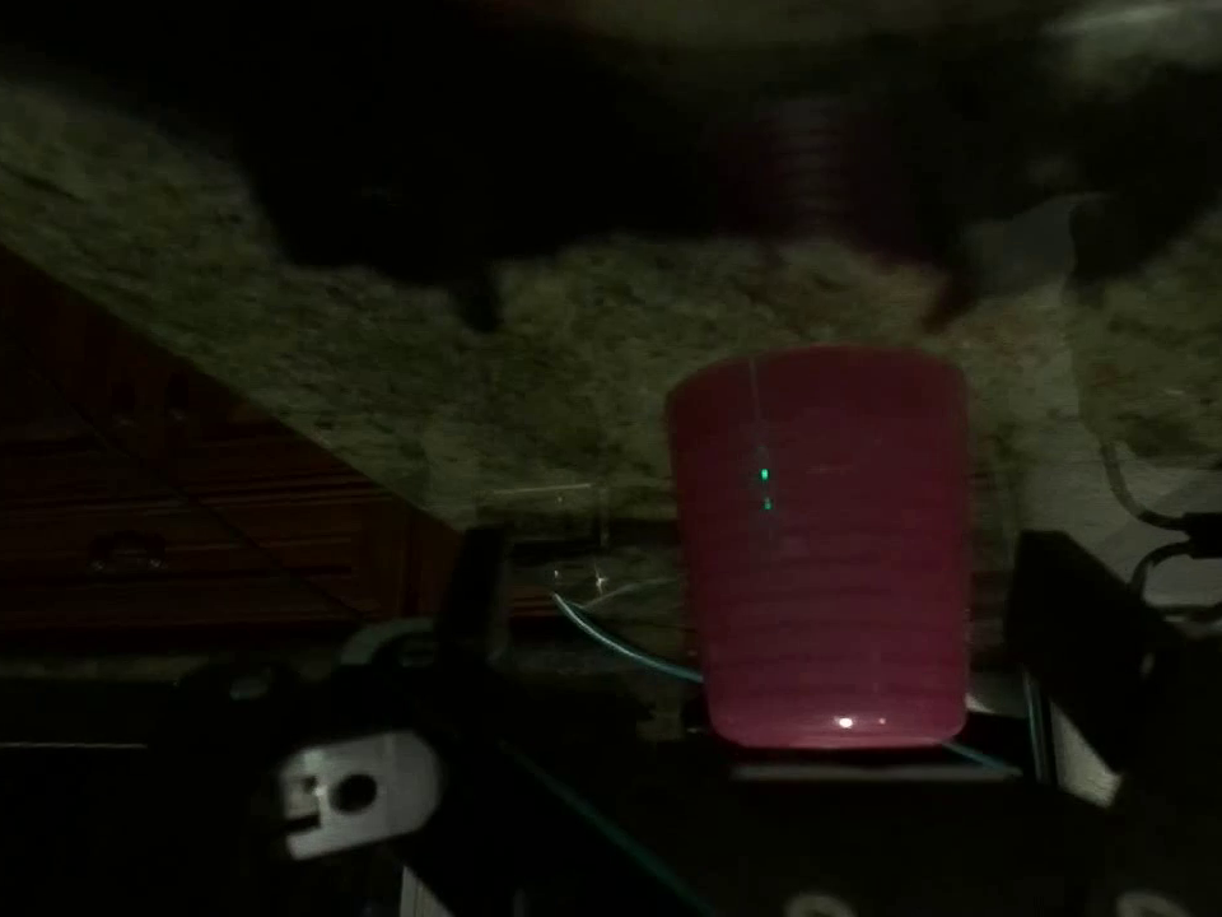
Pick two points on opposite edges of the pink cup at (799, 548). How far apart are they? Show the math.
True size: about 6.5 cm
Endpoints: (684, 552), (970, 544)
Size in the image = sqrt((970 - 684)^2 + (552 - 544)^2) = 286 px
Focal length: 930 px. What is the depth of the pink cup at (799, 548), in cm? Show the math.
Depth = focal length * true size / size in the image = 930 * 6.5 / 286 = 21.1 cm
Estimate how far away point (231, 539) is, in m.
1.067
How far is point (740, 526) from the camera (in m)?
0.211
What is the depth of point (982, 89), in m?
0.134
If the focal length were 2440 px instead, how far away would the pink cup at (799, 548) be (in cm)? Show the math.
Depth = focal length * true size / size in the image = 2440 * 6.5 / 286 = 55.5 cm
